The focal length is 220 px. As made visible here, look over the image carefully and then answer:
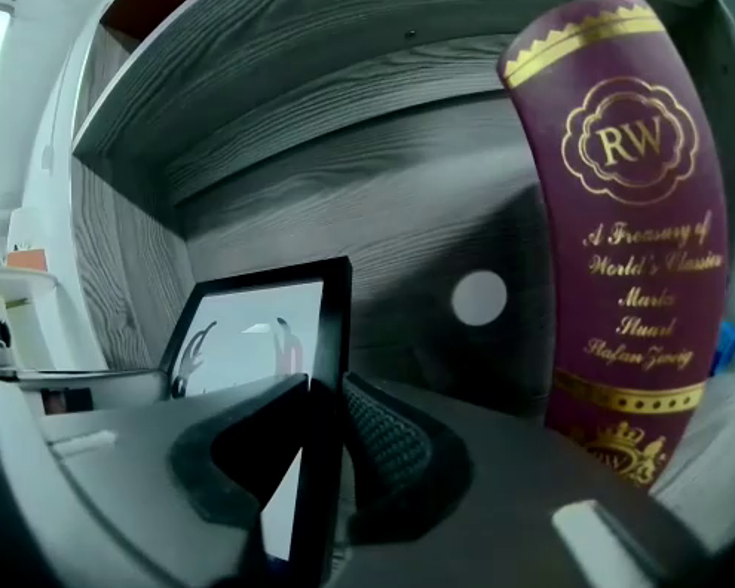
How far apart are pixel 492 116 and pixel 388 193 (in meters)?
0.112

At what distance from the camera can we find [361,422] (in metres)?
0.096

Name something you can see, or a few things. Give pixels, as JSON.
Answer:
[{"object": "burgundy book", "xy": [627, 235]}]

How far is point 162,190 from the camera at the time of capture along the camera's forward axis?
7.15 inches

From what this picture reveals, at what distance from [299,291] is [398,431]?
0.313 feet

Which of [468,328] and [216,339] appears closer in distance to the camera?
[216,339]

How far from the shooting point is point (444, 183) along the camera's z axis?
16.8 cm

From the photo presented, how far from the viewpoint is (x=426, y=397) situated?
0.293 feet

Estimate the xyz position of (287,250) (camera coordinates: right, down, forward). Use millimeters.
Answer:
(-77, -42, 203)

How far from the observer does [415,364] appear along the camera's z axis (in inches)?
8.40

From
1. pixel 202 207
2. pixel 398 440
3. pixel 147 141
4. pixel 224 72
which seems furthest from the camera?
pixel 202 207

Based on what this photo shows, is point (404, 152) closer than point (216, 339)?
No

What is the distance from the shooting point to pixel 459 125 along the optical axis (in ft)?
0.498

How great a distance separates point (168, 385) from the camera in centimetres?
11.8

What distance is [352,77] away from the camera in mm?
135

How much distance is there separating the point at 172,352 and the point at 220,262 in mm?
124

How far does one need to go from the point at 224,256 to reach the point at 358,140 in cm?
18.6

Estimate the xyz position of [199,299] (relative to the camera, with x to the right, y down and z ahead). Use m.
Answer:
(-0.132, 0.007, 0.148)
